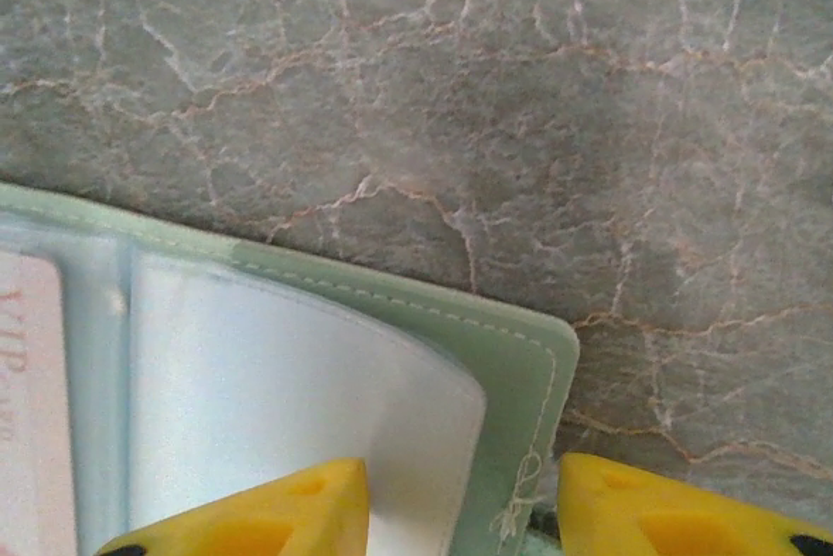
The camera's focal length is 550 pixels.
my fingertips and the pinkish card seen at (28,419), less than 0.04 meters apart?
nope
